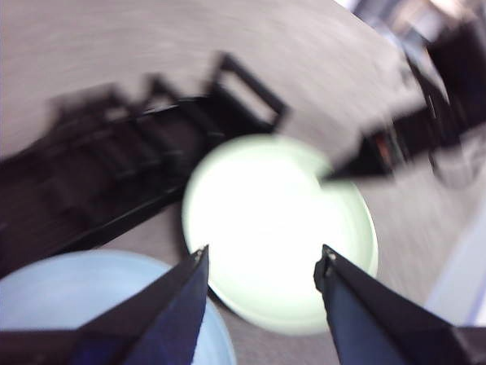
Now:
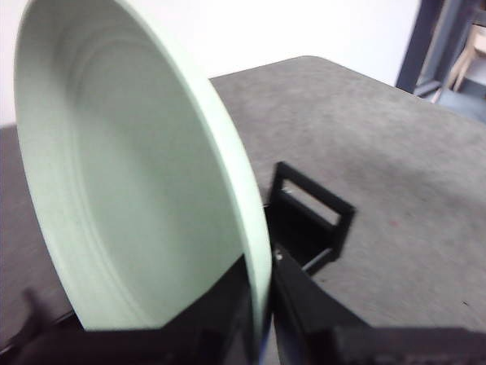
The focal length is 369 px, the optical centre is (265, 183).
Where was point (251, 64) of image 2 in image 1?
out of view
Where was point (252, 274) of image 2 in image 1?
moved
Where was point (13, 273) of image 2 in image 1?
out of view
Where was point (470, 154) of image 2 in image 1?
[401, 88]
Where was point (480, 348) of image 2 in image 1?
on the gripper
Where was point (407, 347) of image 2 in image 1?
on the gripper
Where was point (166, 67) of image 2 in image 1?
out of view
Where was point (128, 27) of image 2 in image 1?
out of view
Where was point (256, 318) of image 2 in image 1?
on the gripper
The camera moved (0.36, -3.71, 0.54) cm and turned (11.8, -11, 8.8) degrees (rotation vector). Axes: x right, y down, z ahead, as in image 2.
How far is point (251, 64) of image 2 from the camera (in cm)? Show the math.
Same point in image 1: out of view, so can't triangulate
Estimated depth ≈ 94.4 cm
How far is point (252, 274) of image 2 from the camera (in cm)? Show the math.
Same point in image 1: it moved, so can't triangulate
Estimated depth ≈ 10.1 cm
